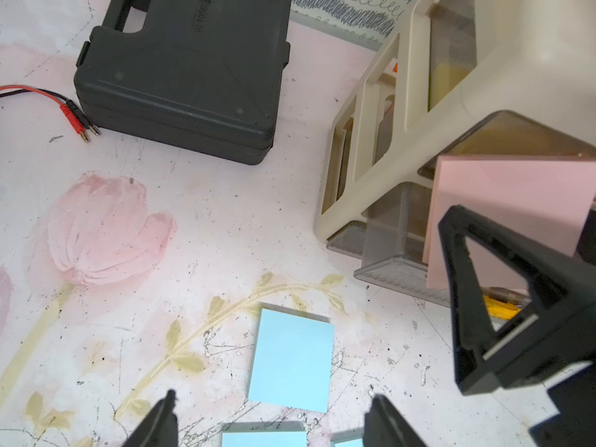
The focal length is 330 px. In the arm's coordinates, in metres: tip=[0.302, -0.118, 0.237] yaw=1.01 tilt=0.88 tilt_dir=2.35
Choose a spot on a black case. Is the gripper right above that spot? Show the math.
Black case: at (180, 83)
Spot straight below the gripper: (207, 385)
Offset right in the picture ≈ -0.049 m
Offset up in the picture ≈ 0.244 m
Picture right, in the arm's axes = (cos(yaw), sin(yaw)) = (cos(1.01), sin(1.01)) = (0.532, 0.847)
Picture up, in the arm's axes = (-sin(yaw), cos(yaw)) = (-0.847, 0.532)
Move = offset right × picture right + offset up × picture up = -0.049 × (0.532, 0.847) + 0.244 × (-0.847, 0.532) = (-0.233, 0.088) m
New position = tip + move = (0.302, -0.118) + (-0.233, 0.088) = (0.069, -0.030) m
Length of the move = √((-0.233)² + 0.088²) = 0.249 m
Lined up (within 0.02 m)? 0.249 ≥ 0.02, so no
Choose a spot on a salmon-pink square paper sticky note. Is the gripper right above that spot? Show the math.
Salmon-pink square paper sticky note: at (535, 194)
Spot straight below the gripper: (207, 385)
Offset right in the picture ≈ 0.149 m
Offset up in the picture ≈ 0.094 m
Picture right, in the arm's axes = (cos(yaw), sin(yaw)) = (cos(1.01), sin(1.01)) = (0.532, 0.847)
Picture up, in the arm's axes = (-sin(yaw), cos(yaw)) = (-0.847, 0.532)
Move = offset right × picture right + offset up × picture up = 0.149 × (0.532, 0.847) + 0.094 × (-0.847, 0.532) = (0.000, 0.176) m
New position = tip + move = (0.302, -0.118) + (0.000, 0.176) = (0.302, 0.058) m
Length of the move = √(0.000² + 0.176²) = 0.176 m
Lined up (within 0.02 m)? 0.176 ≥ 0.02, so no
